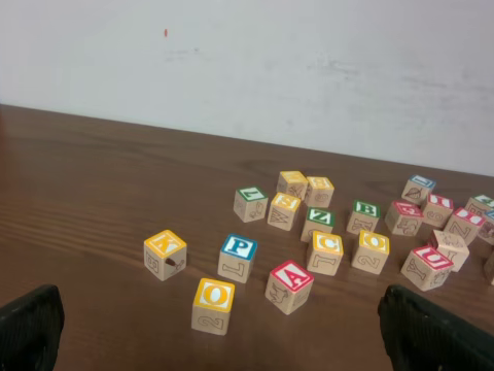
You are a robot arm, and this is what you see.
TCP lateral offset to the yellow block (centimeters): left by 4.8
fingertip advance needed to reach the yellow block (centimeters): 17.5
